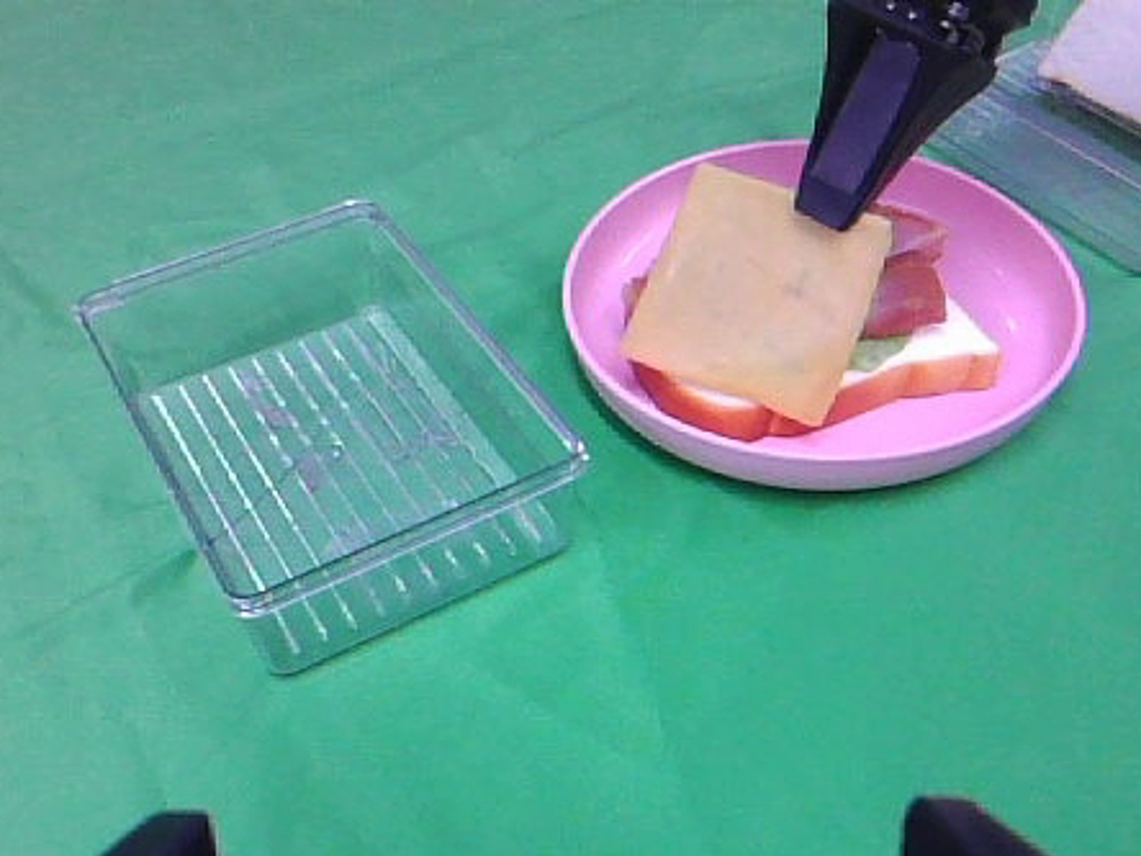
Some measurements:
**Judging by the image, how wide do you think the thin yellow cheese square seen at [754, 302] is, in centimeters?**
8.5cm

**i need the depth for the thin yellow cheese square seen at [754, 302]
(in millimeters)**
504mm

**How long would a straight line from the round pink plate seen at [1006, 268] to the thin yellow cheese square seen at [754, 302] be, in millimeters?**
127mm

